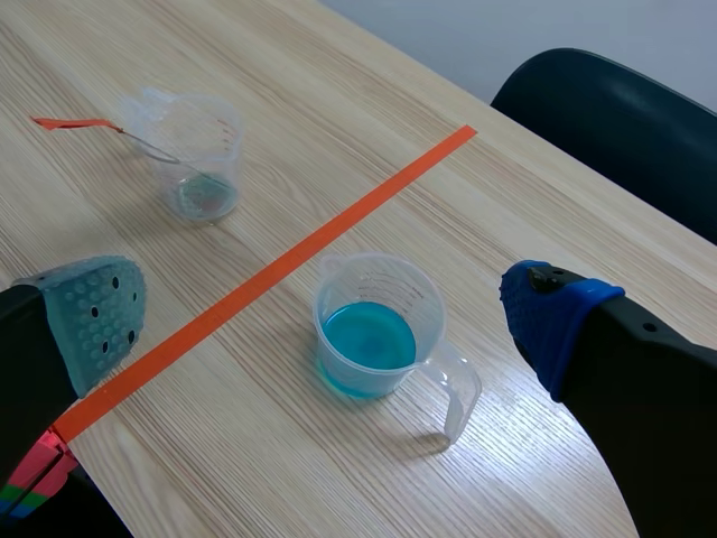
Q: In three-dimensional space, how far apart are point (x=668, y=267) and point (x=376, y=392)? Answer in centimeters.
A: 36.5 centimeters
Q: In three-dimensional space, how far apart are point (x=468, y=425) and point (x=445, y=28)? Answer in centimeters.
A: 97.2 centimeters
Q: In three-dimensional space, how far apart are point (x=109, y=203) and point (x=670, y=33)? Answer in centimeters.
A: 132.5 centimeters
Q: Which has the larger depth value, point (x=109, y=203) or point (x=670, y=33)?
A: point (x=670, y=33)
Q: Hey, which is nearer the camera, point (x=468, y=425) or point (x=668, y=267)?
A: point (x=468, y=425)
